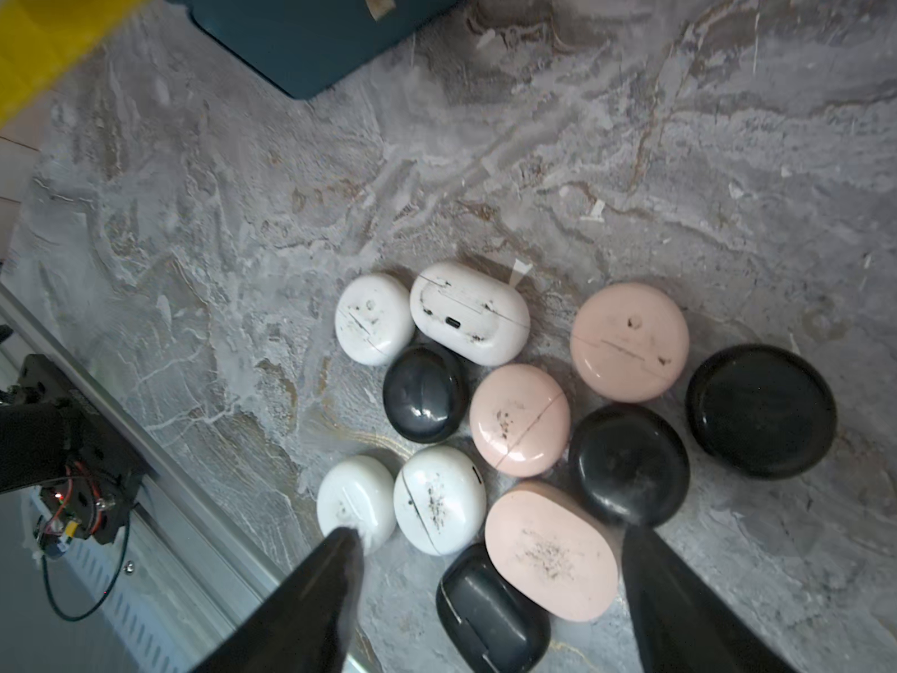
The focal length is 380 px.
### remaining end effector advance to the pink case at (518, 416), in inches? Answer in JSON.
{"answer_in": 3.1}

### Is the pale oval case at (470, 312) less than 2 inches from where the fingers end? Answer in JSON.
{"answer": false}

### Does the hand's line of travel pass the pink case at (518, 416) at a distance of 2 inches or less? Answer in JSON.
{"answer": true}

